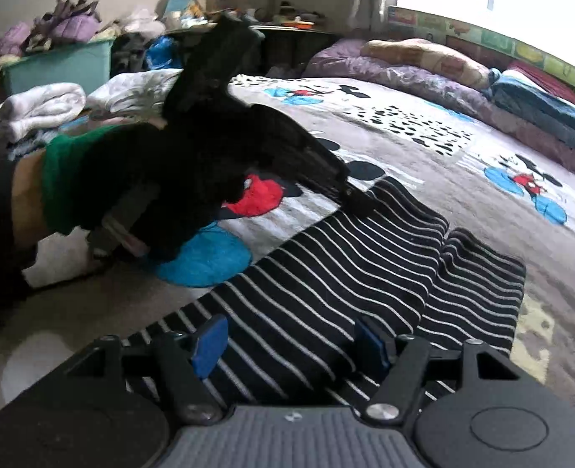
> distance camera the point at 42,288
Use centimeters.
20.3
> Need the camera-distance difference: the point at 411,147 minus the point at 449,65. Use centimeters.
-48.1
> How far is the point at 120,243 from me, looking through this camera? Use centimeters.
18.6
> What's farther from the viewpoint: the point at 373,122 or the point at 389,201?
point at 373,122
